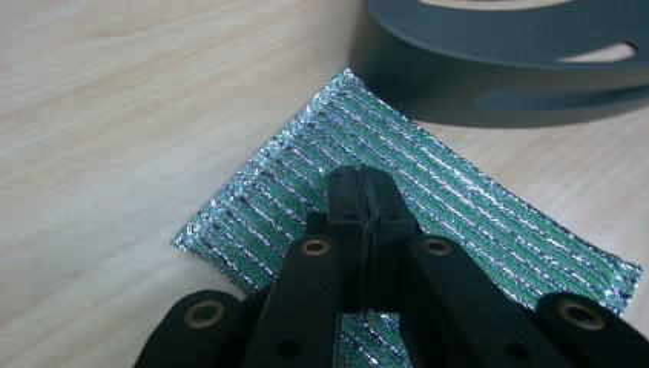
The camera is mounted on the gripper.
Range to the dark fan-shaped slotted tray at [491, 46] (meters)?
0.159 meters
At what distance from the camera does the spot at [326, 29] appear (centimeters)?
15.9 centimeters
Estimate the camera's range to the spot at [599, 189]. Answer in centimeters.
13.6 centimeters
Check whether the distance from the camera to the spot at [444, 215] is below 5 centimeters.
nope
